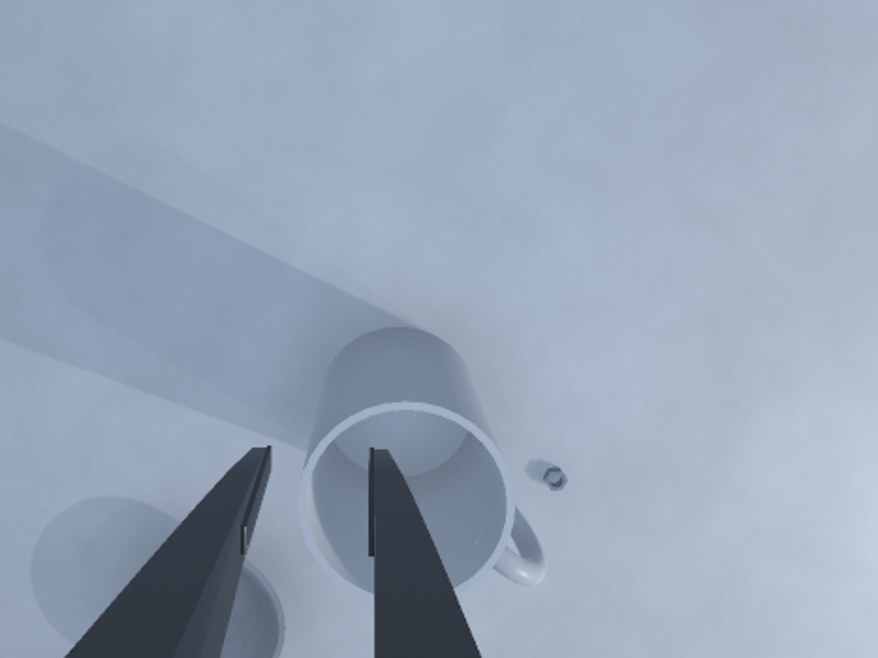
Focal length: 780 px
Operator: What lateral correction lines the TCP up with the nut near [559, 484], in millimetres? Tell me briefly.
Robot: Measured sideways from the fingers, the position of the nut near [559, 484] is 103 mm right.
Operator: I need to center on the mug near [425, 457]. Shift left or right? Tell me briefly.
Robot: The mug near [425, 457] is positioned to the gripper's right.
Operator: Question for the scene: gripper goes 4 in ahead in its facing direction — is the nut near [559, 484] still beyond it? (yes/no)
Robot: Yes
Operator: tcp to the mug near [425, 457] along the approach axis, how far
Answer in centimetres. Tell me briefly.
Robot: The axial distance from the jaws to the mug near [425, 457] is 21.3 cm.
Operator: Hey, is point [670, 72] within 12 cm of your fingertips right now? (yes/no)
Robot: No
